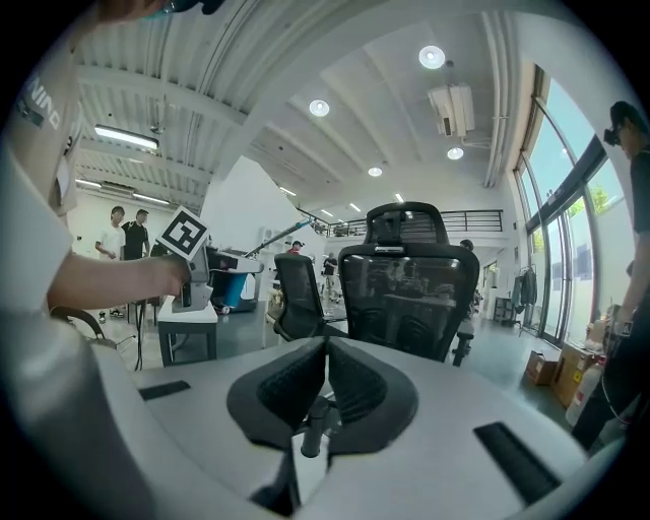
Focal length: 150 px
[INFO] lens-to-spot at (x=328, y=225) distance: 7.30 meters.
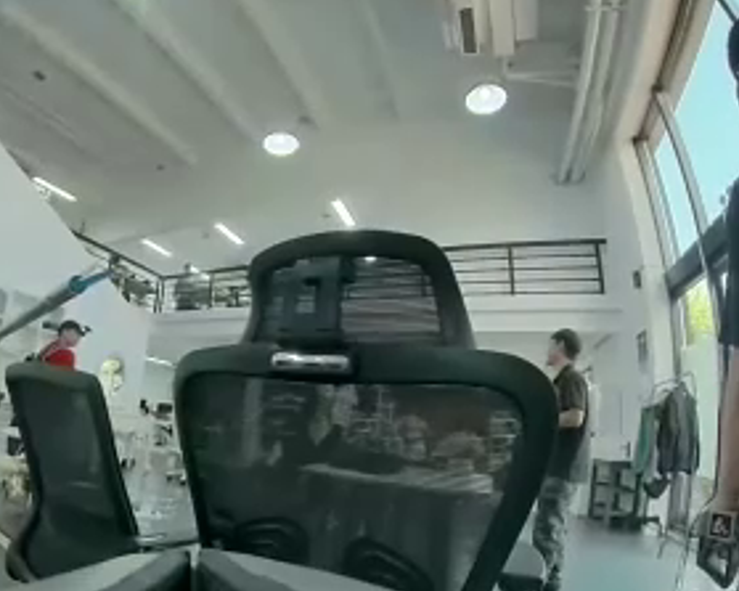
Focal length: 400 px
[INFO] lens-to-spot at (x=287, y=168) distance: 6.71 meters.
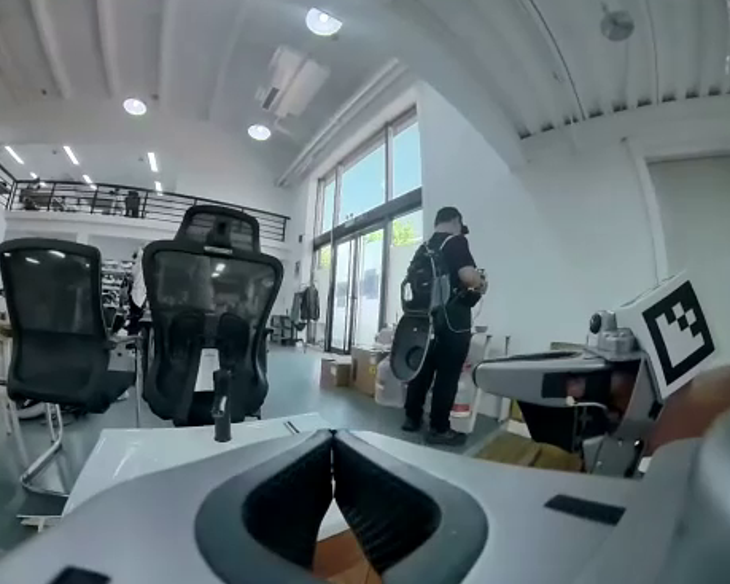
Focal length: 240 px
[INFO] lens-to-spot at (x=508, y=260) distance: 2.22 meters.
